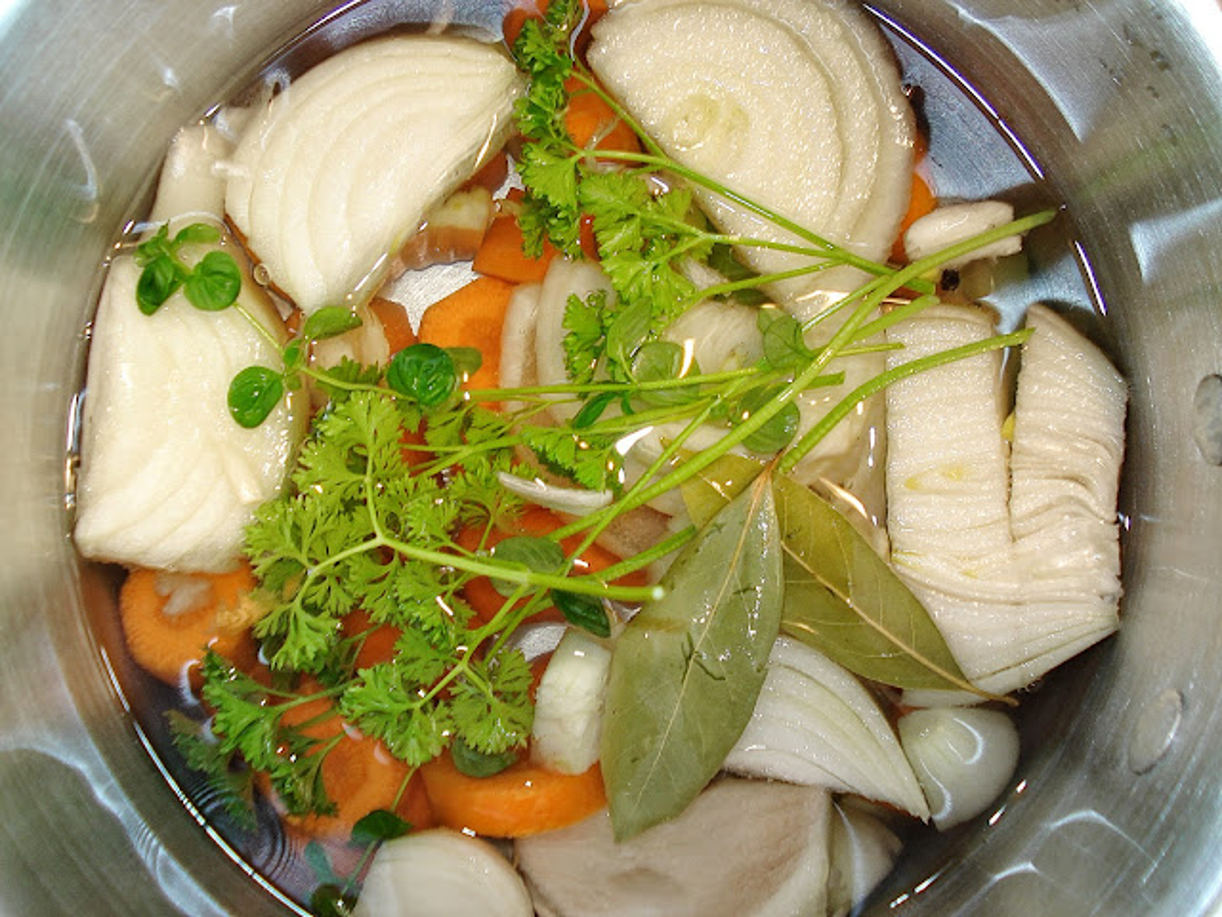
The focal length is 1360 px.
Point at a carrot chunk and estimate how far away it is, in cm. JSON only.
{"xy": [510, 797], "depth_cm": 25.1}
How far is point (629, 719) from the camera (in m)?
0.237
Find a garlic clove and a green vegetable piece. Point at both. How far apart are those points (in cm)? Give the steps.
Garlic clove: at (959, 759), depth ≈ 25.7 cm
Green vegetable piece: at (694, 663), depth ≈ 23.4 cm
Offset across the image ≈ 5.6 cm
Depth offset = 25.7 - 23.4 = 2.3 cm
Straight-line distance = sqrt(offset across the image^2 + depth offset^2) = sqrt(5.6^2 + 2.3^2) = 6.1 cm
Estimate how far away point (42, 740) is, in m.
0.255
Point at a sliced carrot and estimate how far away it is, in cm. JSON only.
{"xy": [531, 526], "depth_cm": 25.5}
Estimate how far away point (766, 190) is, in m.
0.252
